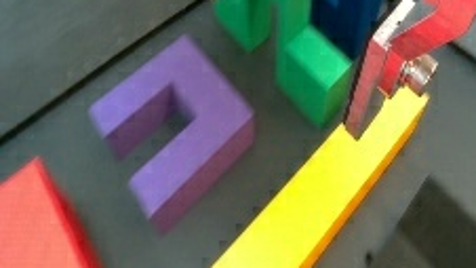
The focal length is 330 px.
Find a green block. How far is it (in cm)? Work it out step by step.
Pixel: (314, 74)
Opposite edges: (291, 99), (338, 51)
Size in the image = √((338 − 291)² + (99 − 51)²) = 67 px
True size ≈ 5.7 cm
Depth = focal length × true size / size in the image = 330 × 5.7 / 67 = 28.1 cm
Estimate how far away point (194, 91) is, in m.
0.284
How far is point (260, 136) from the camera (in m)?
0.298
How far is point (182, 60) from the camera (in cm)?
30.1
